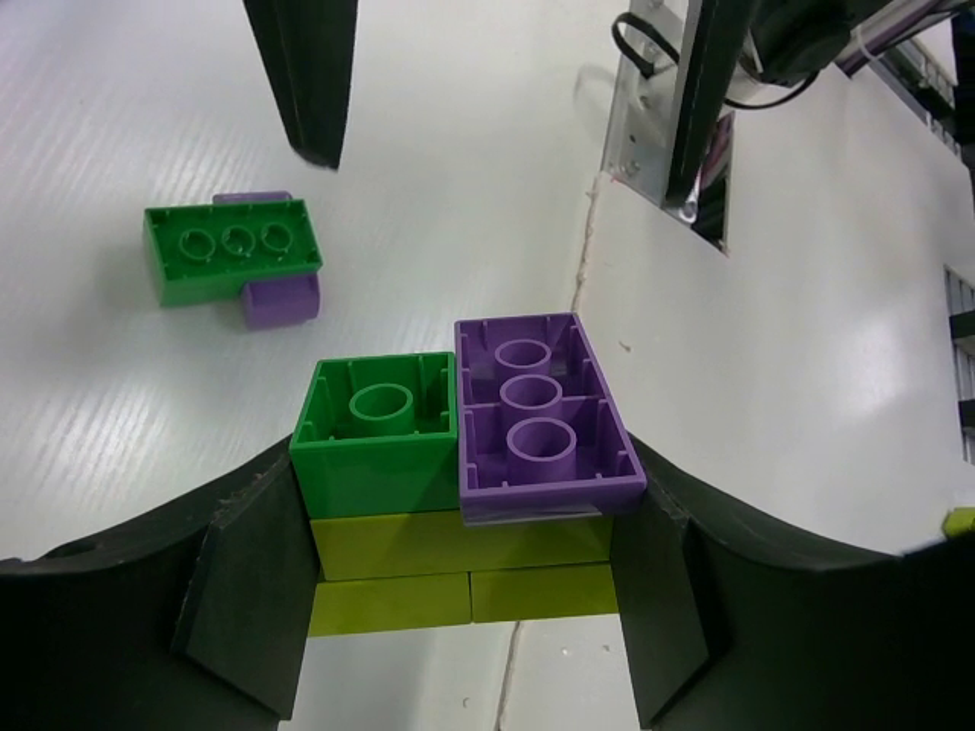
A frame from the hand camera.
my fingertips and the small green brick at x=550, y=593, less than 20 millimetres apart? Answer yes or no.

No.

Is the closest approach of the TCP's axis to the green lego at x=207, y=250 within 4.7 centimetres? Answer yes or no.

No.

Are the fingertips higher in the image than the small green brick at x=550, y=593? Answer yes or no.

Yes.

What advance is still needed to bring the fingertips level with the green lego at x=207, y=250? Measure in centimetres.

10.9 centimetres more.

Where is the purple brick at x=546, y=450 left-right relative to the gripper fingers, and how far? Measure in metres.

That's 0.017 metres to the right.

